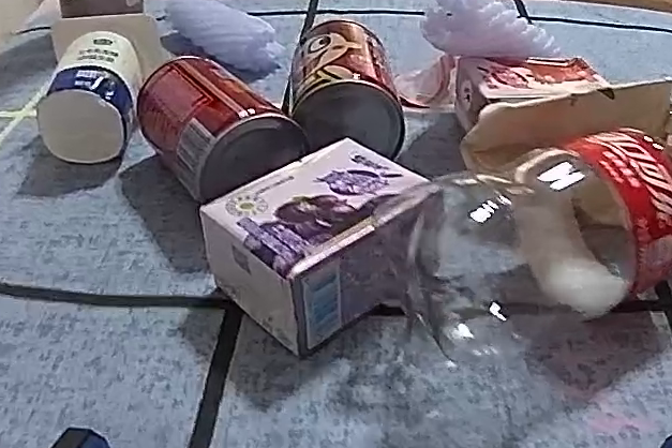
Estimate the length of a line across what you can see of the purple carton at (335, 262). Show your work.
Actual span ≈ 5.9 cm
Opposite edges: (285, 165), (363, 315)
Span in the image = sqrt((363 - 285)^2 + (315 - 165)^2) = 169 px
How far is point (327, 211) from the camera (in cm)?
21.1
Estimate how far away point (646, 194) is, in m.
0.196
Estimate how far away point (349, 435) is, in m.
0.185
